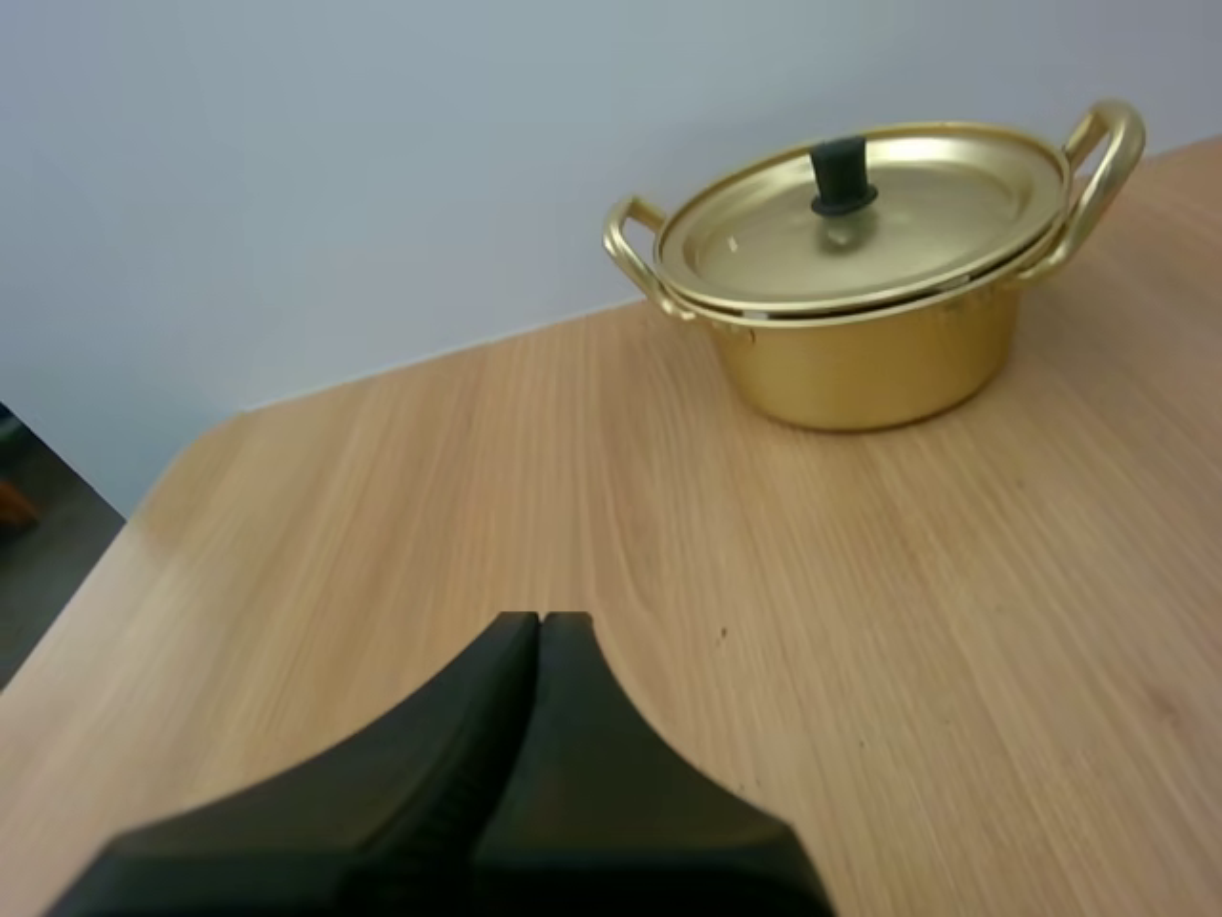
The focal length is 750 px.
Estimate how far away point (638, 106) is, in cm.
40.5
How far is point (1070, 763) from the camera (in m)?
0.19
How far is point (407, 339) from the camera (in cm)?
48.7
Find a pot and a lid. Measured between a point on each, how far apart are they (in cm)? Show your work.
Pot: at (860, 306), depth ≈ 26.1 cm
Lid: at (913, 209), depth ≈ 29.6 cm
Gap in the image plane ≈ 5.7 cm
Depth gap = 29.6 − 26.1 = 3.5 cm
Straight-line distance = √(gap in the image plane² + depth gap²) = √(5.7² + 3.5²) = 6.7 cm
